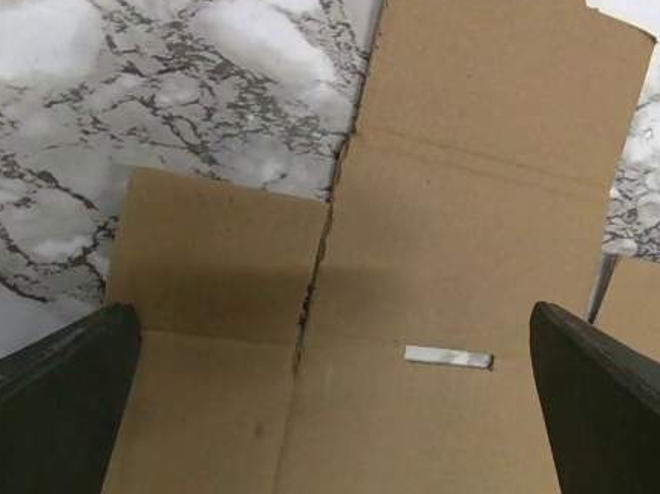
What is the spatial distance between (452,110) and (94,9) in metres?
0.091

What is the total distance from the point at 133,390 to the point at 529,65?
5.29 inches

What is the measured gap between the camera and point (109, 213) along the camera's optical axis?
0.151 meters

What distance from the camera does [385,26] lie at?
0.543ft

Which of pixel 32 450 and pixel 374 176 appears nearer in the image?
pixel 32 450

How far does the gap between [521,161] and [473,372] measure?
0.204ft

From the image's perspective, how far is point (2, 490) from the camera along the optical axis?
9.6 cm

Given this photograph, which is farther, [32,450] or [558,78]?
[558,78]

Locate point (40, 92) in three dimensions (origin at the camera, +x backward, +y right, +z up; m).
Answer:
(-0.142, -0.061, 0.033)

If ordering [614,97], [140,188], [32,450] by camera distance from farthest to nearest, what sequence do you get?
1. [614,97]
2. [140,188]
3. [32,450]

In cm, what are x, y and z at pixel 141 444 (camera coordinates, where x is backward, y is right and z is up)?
(-16.2, -4.5, -4.7)

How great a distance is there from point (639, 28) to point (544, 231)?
0.069 meters

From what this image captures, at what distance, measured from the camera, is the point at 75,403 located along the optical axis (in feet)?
0.393

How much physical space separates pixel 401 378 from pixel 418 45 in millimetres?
90

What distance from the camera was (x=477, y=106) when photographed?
0.178 meters

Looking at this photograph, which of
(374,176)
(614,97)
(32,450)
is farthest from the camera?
(614,97)

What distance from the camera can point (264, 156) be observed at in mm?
161

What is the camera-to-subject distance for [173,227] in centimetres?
15.5

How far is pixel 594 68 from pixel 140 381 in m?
0.152

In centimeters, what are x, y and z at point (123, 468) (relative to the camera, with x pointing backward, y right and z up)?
(-16.1, -4.9, -5.3)

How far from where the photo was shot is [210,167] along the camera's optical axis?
0.157 meters

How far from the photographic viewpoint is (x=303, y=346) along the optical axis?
172 millimetres
